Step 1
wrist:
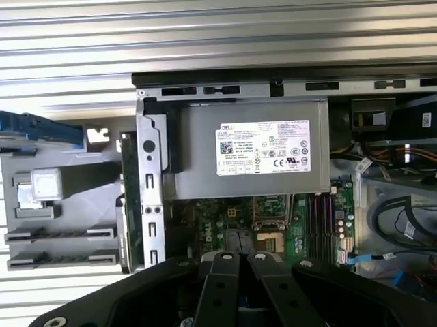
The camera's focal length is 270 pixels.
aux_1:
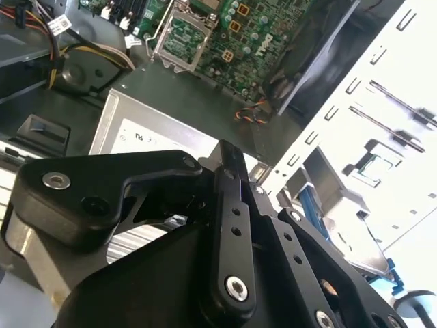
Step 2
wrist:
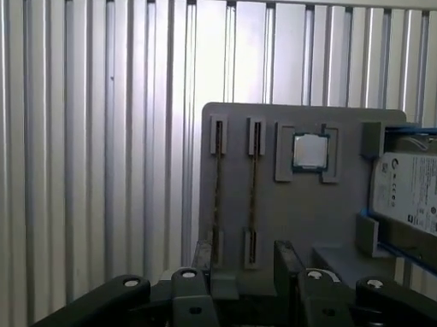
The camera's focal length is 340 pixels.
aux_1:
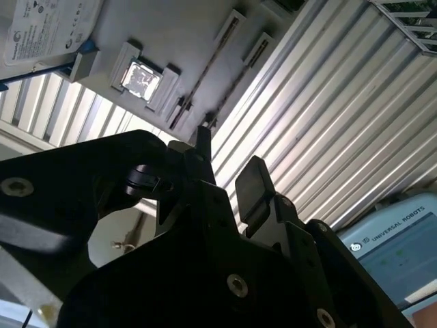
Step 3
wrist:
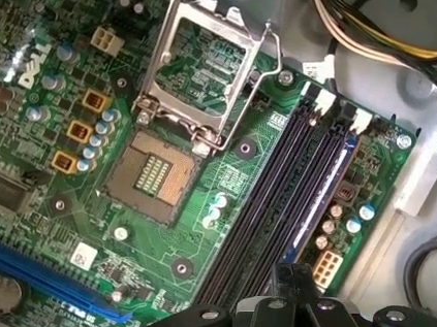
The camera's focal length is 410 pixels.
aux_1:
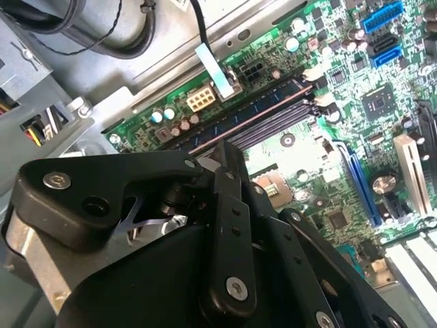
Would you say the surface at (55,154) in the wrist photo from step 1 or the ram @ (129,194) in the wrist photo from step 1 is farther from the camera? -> surface at (55,154) in the wrist photo from step 1
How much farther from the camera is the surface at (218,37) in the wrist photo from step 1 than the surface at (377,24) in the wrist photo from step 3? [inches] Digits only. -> 5.8
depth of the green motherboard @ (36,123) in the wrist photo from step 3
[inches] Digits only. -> 9.1
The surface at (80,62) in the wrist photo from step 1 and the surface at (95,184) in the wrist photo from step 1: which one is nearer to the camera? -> surface at (95,184) in the wrist photo from step 1
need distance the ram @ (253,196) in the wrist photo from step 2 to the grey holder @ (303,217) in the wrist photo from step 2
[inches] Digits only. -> 2.2
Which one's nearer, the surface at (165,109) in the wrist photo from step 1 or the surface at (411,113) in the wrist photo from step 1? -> surface at (165,109) in the wrist photo from step 1
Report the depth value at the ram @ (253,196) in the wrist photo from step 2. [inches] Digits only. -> 13.1
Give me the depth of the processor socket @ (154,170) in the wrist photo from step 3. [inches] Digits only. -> 8.9
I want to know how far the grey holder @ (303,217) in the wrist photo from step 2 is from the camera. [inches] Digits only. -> 13.3
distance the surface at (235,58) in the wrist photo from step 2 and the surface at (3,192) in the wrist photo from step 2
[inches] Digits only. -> 10.5
